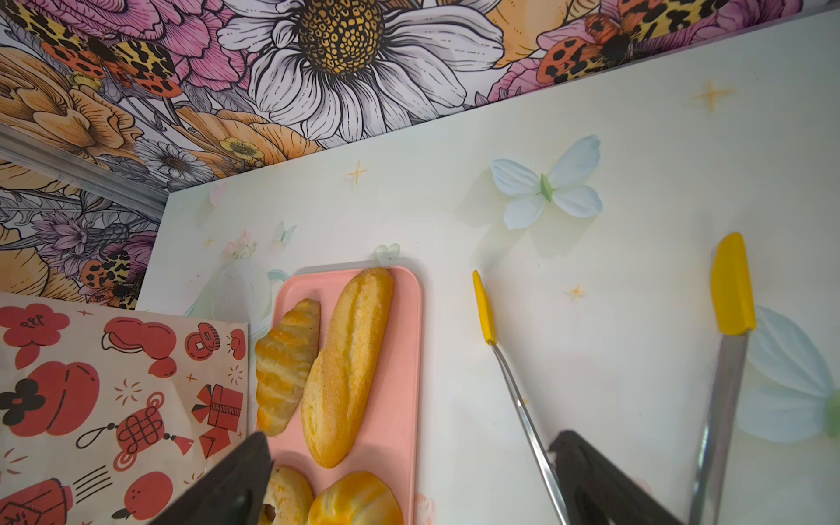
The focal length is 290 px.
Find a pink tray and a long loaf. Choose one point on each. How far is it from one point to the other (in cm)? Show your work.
Pink tray: at (383, 453), depth: about 30.0 cm
Long loaf: at (337, 389), depth: about 29.6 cm
Offset across the image: about 7.8 cm
Depth offset = 30.0 - 29.6 = 0.4 cm
Distance = sqrt(offset across the image^2 + depth offset^2) = sqrt(7.8^2 + 0.4^2) = 7.8 cm
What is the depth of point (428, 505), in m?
0.273
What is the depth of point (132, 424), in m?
0.286
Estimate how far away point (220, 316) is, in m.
0.484
